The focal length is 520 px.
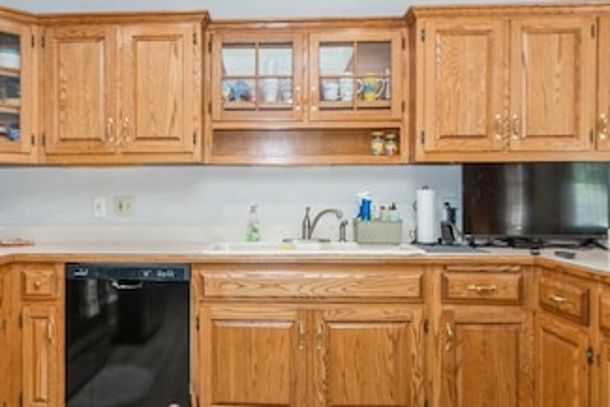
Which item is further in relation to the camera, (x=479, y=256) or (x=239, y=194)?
(x=239, y=194)

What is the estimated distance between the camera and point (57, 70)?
104 inches

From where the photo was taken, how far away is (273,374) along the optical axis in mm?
2507

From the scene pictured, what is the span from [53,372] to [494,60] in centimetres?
266

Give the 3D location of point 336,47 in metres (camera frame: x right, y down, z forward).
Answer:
(0.16, -0.87, 2.93)

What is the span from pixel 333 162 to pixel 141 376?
1469mm

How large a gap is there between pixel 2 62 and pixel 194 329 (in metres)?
1.72

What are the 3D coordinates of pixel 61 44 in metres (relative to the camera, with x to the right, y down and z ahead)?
(-1.32, -0.86, 2.64)

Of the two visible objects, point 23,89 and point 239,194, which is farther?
point 239,194

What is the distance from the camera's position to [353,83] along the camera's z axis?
2.89 meters

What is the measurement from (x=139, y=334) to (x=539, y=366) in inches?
72.7

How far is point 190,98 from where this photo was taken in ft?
8.81

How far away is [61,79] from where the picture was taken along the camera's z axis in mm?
2642

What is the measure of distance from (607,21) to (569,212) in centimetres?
97

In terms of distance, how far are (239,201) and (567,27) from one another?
1.92 m

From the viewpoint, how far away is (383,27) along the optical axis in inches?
113

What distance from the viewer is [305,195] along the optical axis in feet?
10.1

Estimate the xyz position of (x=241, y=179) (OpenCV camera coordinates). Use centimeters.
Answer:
(-40, -15, 307)

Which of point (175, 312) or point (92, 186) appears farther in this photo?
point (92, 186)

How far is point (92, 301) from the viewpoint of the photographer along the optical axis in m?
2.39

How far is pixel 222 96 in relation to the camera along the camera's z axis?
2833mm
